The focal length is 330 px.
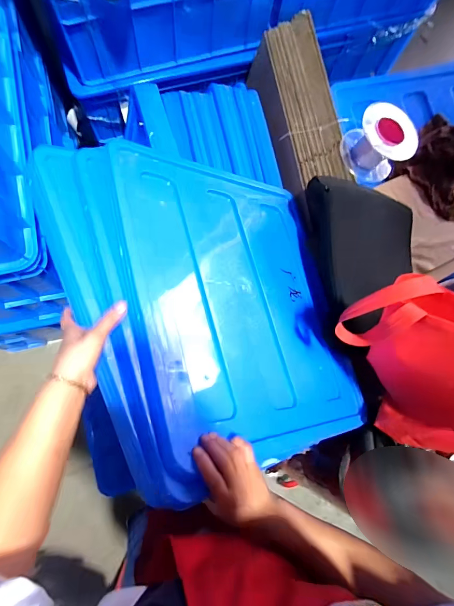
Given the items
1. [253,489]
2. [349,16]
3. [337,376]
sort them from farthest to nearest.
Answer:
1. [349,16]
2. [337,376]
3. [253,489]

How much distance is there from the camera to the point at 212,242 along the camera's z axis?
659 millimetres

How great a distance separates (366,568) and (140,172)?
68.6cm

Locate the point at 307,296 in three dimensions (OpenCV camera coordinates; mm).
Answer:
(181, -10, 765)

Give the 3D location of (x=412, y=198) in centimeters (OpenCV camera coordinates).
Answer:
(47.2, -26.0, 89.3)

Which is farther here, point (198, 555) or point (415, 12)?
point (415, 12)

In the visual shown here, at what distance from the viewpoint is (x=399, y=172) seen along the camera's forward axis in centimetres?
92.2

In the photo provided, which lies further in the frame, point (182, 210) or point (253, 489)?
point (182, 210)

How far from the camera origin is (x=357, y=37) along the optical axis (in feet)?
3.81

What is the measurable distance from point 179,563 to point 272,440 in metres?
0.23

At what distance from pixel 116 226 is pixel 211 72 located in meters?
0.79

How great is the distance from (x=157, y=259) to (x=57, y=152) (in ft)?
0.81

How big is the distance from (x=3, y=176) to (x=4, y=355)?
114.3 cm

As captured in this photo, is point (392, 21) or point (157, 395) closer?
point (157, 395)

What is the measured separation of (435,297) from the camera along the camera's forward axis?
45.5 centimetres

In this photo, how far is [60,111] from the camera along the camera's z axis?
126.6 centimetres

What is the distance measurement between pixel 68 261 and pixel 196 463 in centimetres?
33.4

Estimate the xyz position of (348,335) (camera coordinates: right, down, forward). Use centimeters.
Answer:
(18.6, 5.4, 51.7)

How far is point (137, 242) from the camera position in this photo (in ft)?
1.75

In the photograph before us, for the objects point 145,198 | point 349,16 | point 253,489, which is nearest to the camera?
point 253,489

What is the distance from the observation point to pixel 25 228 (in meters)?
0.59

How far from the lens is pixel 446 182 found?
898 millimetres

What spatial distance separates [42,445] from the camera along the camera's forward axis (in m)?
0.33
